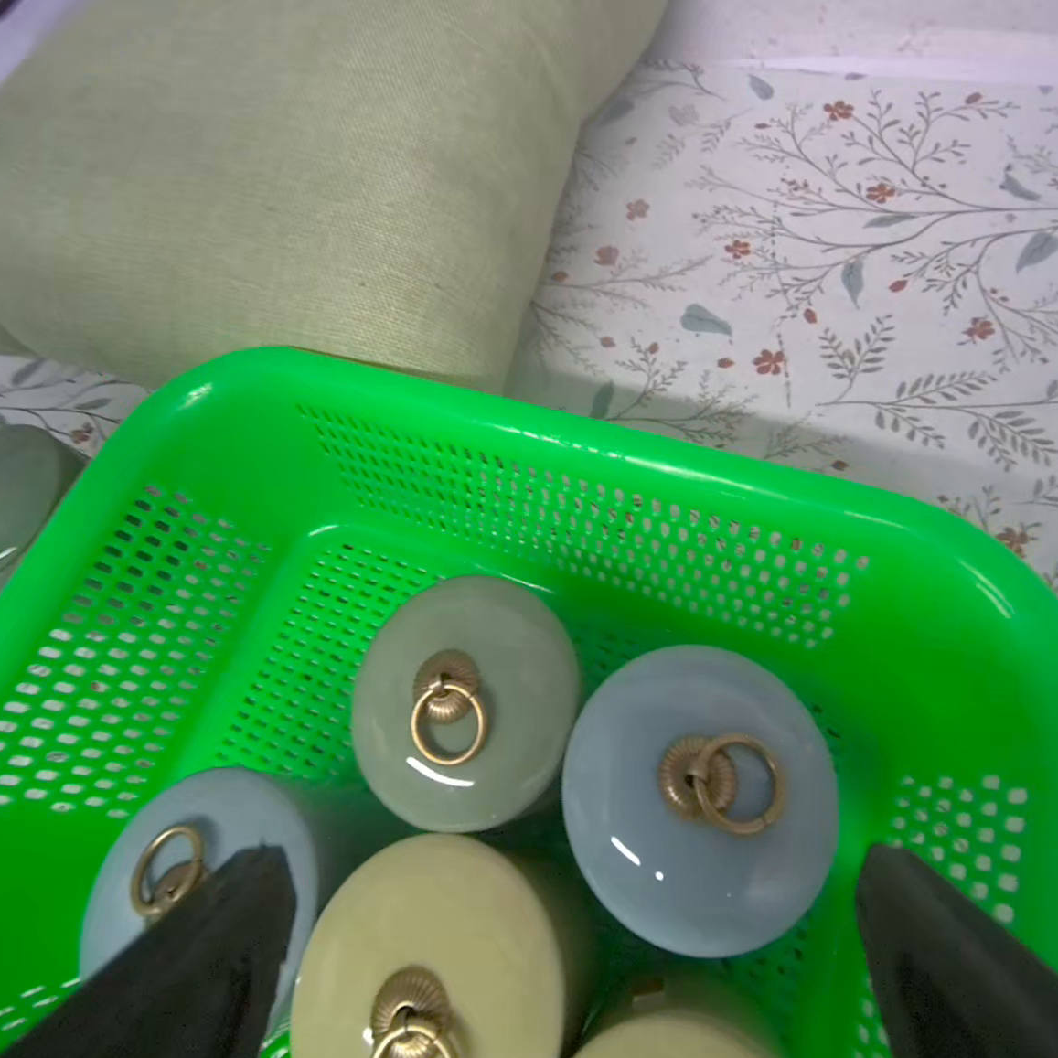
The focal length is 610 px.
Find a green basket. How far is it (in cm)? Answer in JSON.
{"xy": [303, 486], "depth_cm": 32.1}
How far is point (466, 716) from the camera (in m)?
0.195
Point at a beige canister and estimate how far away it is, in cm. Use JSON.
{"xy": [443, 980], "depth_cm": 16.8}
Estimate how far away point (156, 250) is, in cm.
29.2
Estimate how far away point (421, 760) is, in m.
0.194
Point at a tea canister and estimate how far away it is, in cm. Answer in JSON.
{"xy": [699, 779], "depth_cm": 16.8}
